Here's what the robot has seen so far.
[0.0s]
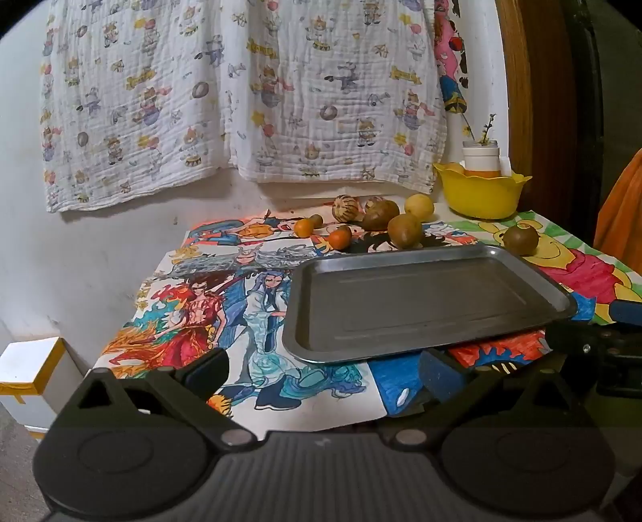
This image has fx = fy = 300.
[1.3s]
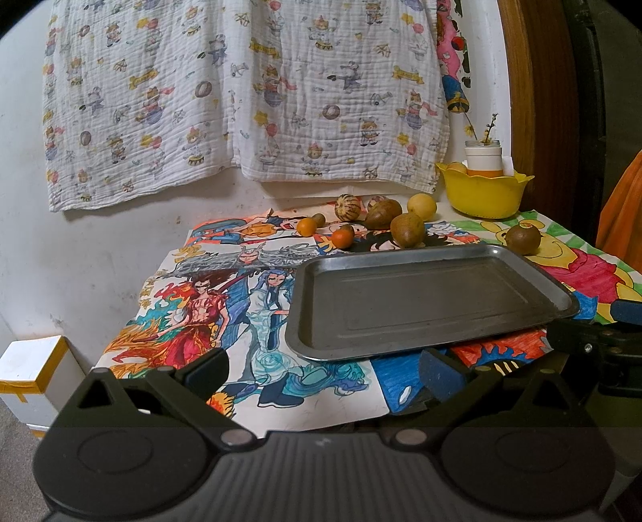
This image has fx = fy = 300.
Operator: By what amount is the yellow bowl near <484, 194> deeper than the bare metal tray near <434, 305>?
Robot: approximately 8.0 inches
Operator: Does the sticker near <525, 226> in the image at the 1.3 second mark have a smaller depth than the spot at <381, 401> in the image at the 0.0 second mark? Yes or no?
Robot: no
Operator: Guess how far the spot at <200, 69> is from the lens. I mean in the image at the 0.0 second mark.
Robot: approximately 17.2 inches
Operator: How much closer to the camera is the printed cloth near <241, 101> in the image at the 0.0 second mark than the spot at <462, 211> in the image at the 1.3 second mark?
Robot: 4.4 inches
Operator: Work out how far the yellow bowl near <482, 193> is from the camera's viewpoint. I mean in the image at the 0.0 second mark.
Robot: approximately 19.7 inches
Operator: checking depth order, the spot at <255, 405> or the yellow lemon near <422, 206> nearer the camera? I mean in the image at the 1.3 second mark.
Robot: the spot at <255, 405>
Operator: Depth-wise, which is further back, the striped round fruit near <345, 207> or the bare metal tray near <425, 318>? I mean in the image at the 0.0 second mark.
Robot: the striped round fruit
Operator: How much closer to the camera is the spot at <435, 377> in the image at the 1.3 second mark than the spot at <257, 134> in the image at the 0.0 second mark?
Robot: 14.8 inches
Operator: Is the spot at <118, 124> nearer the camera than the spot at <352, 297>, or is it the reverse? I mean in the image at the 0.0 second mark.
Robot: the spot at <352, 297>
